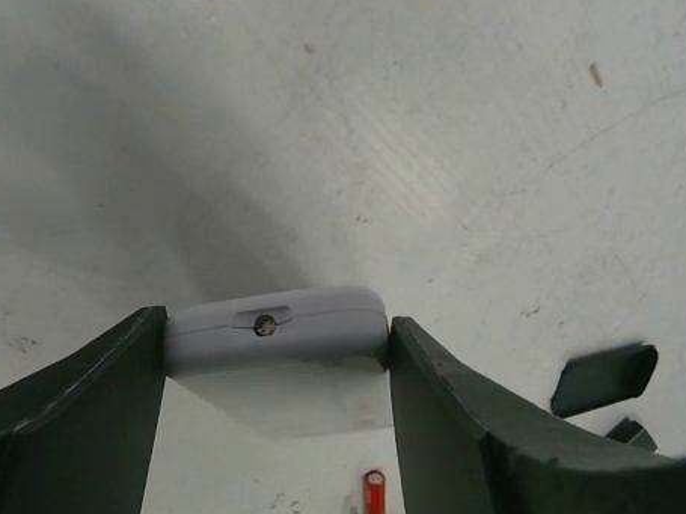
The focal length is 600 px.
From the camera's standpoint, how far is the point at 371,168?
21.2cm

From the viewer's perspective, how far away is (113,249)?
0.597 feet

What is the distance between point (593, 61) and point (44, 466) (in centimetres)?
23.3

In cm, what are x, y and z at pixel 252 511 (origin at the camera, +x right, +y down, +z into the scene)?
(-4.3, 12.0, 27.4)

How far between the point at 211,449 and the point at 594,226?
200 mm

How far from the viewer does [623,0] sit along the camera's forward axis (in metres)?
0.227

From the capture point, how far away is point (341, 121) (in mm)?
197

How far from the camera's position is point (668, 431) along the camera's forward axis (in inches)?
17.07

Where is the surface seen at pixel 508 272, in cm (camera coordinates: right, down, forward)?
(7.4, 0.7, 27.2)

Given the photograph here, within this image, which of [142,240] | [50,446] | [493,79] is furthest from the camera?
[493,79]

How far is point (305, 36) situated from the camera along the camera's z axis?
178 millimetres

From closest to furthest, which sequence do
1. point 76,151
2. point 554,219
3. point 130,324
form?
point 130,324 → point 76,151 → point 554,219

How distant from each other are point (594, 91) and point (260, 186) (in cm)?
14.2

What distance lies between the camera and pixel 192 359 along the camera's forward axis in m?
0.135

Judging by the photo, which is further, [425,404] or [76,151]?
[76,151]

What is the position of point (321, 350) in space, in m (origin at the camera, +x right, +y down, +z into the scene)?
(-0.005, 0.021, 0.136)

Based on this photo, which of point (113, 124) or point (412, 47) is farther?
point (412, 47)

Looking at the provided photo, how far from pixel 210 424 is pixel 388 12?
0.547 feet

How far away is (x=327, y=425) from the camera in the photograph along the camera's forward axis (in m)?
0.207

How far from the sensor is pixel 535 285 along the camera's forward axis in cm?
28.6

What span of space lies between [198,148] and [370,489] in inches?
8.03

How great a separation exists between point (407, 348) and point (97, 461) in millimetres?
62

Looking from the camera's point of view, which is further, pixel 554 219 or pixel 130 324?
pixel 554 219
